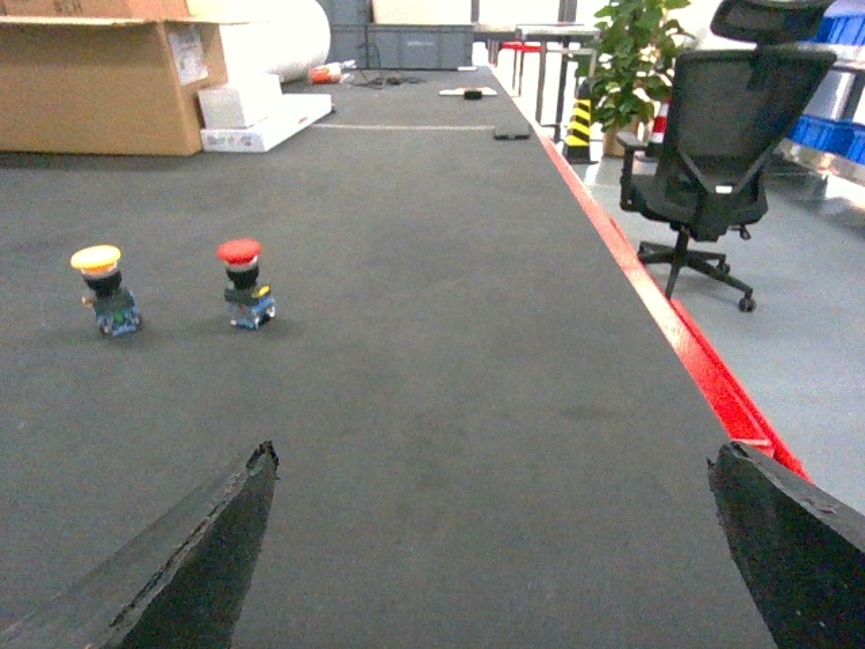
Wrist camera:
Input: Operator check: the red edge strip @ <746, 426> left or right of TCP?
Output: right
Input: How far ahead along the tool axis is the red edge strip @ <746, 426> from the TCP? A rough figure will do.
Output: 25 centimeters
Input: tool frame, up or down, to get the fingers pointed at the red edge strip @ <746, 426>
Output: down
